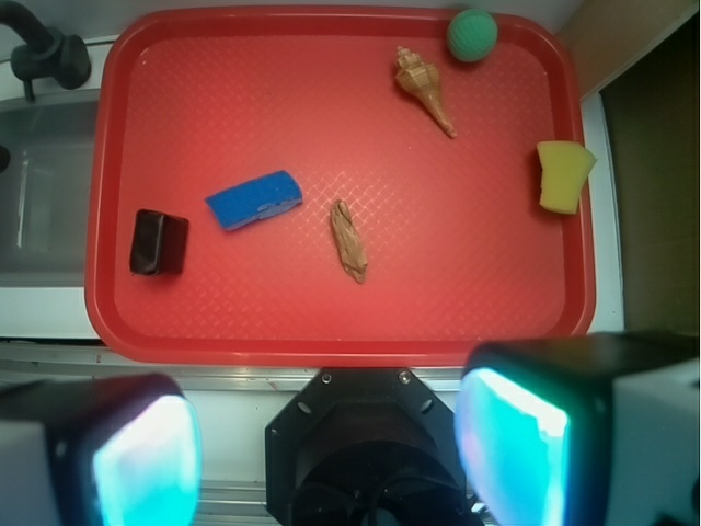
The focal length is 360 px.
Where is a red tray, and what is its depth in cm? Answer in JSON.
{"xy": [329, 328], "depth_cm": 29.8}
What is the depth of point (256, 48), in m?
0.32
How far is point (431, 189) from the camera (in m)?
0.31
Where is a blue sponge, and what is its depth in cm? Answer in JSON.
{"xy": [255, 198], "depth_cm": 28.2}
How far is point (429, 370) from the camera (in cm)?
29.4
